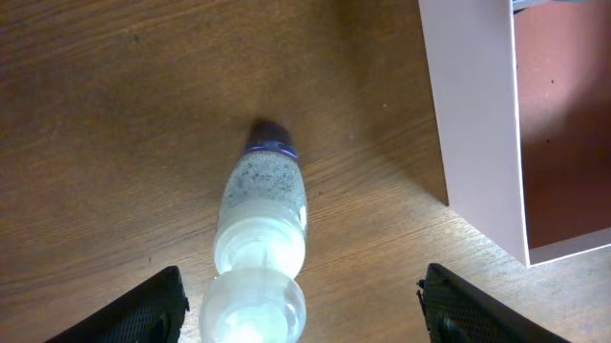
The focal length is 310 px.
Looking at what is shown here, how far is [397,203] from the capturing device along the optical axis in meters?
0.276

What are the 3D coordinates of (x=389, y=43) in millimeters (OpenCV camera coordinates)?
(63, -98, 235)

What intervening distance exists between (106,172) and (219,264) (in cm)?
17.2

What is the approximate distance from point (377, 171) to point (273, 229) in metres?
0.152

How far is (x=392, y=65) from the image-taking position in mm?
240

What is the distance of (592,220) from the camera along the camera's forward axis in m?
0.221

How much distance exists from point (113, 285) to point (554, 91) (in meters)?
0.418

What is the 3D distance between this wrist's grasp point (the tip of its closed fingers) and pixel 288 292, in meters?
0.015

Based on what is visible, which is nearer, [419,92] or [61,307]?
[419,92]

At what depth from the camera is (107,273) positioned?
0.273 metres

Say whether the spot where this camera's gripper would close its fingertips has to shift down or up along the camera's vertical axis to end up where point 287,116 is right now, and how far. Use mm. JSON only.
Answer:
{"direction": "up", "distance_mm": 78}

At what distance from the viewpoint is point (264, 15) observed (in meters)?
0.222

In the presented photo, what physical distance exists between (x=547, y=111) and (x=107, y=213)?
382mm

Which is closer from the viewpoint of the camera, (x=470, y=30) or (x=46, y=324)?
(x=470, y=30)

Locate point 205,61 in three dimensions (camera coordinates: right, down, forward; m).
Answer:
(-0.074, -0.082, 0.228)

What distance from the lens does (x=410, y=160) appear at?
26.4 centimetres

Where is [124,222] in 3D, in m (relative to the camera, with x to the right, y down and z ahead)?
(-0.153, 0.042, 0.260)

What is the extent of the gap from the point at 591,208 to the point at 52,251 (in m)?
0.443

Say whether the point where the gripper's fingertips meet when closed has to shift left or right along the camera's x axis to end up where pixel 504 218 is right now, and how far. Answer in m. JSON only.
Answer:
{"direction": "right", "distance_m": 0.130}

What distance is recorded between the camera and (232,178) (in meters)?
0.155

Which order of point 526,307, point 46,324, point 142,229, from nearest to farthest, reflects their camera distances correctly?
point 142,229, point 46,324, point 526,307

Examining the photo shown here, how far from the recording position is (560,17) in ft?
0.785

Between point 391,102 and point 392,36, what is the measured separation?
0.049m

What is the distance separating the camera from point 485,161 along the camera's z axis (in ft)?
0.666

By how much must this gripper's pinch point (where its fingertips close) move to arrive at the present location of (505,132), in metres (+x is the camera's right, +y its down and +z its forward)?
(0.115, -0.056, 0.080)

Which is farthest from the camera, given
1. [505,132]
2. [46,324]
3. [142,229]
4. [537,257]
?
[46,324]

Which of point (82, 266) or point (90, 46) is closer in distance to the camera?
point (90, 46)
